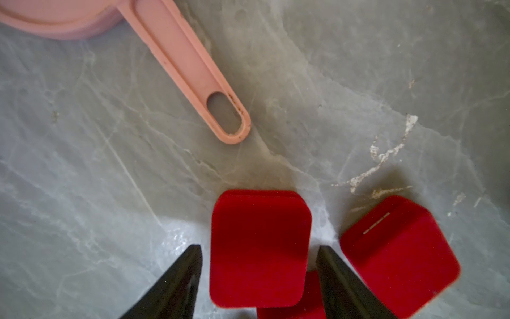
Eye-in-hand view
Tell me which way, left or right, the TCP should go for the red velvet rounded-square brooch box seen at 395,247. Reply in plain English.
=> From the hand's current position, the red velvet rounded-square brooch box seen at 395,247 is to the right.
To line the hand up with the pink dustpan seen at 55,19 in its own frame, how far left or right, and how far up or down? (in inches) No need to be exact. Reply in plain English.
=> The alignment correction needed for the pink dustpan seen at 55,19 in the gripper frame is 4 inches left and 4 inches up.
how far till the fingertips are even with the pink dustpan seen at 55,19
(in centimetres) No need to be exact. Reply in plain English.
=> Ignoring sideways offset, the pink dustpan seen at 55,19 is ahead of the fingertips along the tool axis by 4 centimetres.
